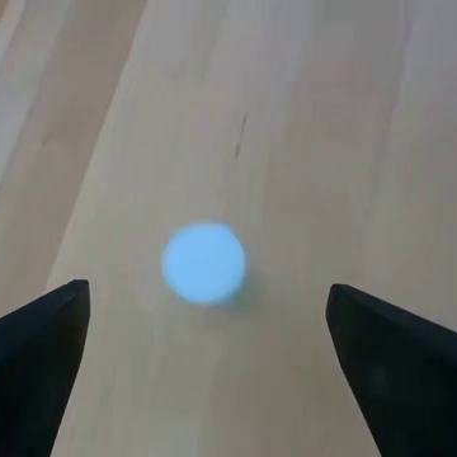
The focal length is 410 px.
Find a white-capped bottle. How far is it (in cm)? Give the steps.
Location: (203, 264)
Edges: (161, 263), (246, 263)
Size in pixels = 246 − 161 = 85 px
Actual size ≈ 2.8 cm
Distance = focal length × actual size ÷ size in pixels = 410 × 2.8 ÷ 85 = 13.5 cm
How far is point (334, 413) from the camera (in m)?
0.168
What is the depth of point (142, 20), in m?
0.234
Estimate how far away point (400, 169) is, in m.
0.184
